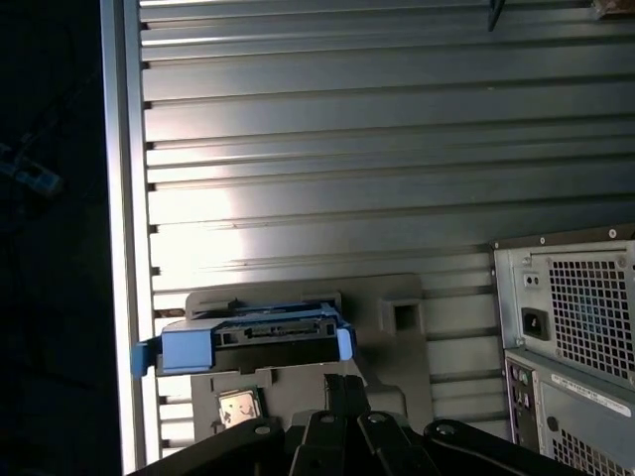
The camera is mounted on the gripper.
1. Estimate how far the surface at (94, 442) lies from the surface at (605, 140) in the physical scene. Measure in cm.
137.4cm
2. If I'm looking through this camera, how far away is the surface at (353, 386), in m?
0.145m
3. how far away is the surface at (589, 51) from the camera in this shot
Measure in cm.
38.9cm
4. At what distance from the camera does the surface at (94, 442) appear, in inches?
44.4in
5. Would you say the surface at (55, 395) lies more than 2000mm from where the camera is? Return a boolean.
false
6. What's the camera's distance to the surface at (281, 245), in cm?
36.9cm
